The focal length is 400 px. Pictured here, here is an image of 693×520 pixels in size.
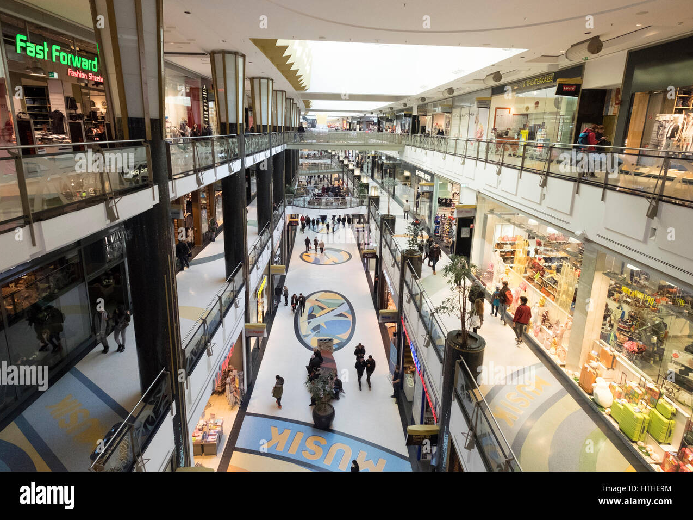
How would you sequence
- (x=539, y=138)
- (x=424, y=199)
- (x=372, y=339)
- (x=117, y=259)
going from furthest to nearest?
(x=424, y=199), (x=372, y=339), (x=539, y=138), (x=117, y=259)

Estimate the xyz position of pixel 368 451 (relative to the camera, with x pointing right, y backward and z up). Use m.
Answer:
(0.62, -11.16, -5.32)

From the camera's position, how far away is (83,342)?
8.50 metres

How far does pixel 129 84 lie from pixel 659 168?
7723 millimetres

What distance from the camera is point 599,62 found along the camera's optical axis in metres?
10.5

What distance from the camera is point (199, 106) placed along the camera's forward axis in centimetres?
1788

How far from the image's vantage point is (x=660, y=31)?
7692mm

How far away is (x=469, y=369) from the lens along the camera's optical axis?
6844 millimetres

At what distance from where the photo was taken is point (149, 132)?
6.09 meters

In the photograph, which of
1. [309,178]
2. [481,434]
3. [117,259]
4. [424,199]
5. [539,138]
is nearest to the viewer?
[481,434]

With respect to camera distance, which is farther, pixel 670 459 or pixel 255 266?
pixel 255 266

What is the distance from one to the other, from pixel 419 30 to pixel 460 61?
24.0 feet

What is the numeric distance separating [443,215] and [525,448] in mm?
14494

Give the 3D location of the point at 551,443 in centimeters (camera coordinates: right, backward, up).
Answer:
(325, -635, -290)

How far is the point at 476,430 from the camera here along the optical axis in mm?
5949

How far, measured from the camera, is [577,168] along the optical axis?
7.56m

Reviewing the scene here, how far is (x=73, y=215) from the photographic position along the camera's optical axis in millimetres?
4123

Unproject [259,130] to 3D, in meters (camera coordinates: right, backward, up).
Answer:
(-4.54, -20.96, 6.74)

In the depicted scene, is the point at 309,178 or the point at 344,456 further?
the point at 309,178

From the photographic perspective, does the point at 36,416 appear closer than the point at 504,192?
Yes

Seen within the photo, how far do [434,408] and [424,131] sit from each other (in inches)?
940

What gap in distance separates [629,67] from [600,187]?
465 cm

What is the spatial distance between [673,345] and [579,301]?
2.14 m
